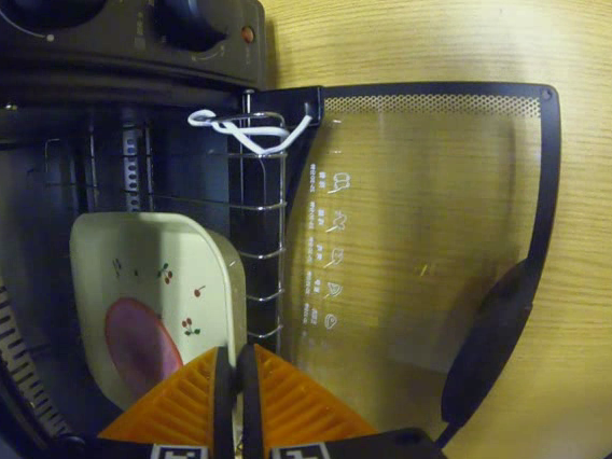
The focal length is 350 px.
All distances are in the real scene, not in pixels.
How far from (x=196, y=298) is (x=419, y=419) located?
18.7 centimetres

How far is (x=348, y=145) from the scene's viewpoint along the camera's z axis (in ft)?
0.64

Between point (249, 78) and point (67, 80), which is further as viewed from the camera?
point (249, 78)

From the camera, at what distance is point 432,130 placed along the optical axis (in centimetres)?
17.2

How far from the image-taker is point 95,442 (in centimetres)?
5.9

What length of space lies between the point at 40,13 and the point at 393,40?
0.573 ft

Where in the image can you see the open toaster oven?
[93,135]

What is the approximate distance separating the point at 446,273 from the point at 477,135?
0.09m

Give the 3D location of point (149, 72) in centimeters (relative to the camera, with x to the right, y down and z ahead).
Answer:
(-5.6, -6.8, 11.0)

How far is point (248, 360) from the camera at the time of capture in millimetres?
133

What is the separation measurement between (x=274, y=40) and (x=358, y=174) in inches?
4.46

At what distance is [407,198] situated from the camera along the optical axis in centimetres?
18.6

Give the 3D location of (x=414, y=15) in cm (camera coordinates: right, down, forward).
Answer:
(7.0, -13.5, 15.9)

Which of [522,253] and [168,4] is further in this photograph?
[522,253]

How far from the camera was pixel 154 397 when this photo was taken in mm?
99

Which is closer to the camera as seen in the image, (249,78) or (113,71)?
(113,71)

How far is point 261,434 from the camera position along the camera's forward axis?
3.22 inches

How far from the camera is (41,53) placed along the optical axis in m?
0.07
